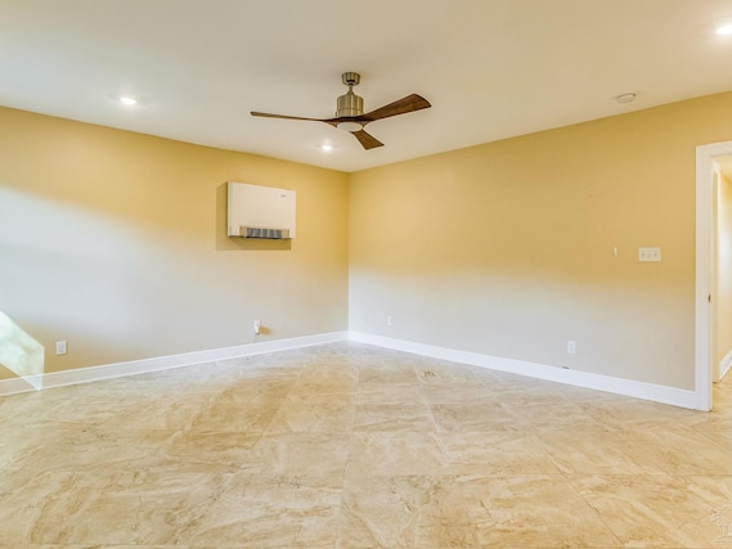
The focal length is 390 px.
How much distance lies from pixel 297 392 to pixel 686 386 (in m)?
3.39

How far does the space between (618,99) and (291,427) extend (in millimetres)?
3767

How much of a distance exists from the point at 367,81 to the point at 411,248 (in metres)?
2.74

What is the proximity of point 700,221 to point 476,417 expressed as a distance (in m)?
2.46

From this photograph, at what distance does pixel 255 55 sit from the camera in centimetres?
265

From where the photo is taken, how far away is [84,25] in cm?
234

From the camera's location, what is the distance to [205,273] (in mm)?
4800

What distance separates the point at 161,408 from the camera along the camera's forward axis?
3290 mm

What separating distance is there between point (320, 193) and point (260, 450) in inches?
163

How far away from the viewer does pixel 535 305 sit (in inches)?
164

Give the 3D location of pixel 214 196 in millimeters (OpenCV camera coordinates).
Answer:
(-1873, -969, 4846)

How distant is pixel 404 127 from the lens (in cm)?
402

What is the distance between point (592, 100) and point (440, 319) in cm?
286

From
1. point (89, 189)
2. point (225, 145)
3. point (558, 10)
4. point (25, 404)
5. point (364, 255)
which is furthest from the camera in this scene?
point (364, 255)

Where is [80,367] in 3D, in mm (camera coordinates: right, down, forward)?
(-2871, 933, 3965)

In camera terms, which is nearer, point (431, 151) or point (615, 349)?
point (615, 349)

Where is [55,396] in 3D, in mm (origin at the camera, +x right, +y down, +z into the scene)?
(-2795, 1104, 3559)

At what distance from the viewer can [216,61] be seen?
2726mm

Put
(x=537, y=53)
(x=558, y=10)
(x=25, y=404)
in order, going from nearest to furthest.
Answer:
(x=558, y=10)
(x=537, y=53)
(x=25, y=404)

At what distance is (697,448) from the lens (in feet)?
8.27

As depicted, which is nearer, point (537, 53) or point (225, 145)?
point (537, 53)

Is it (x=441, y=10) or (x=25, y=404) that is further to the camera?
(x=25, y=404)

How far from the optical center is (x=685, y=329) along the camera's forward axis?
3275 millimetres
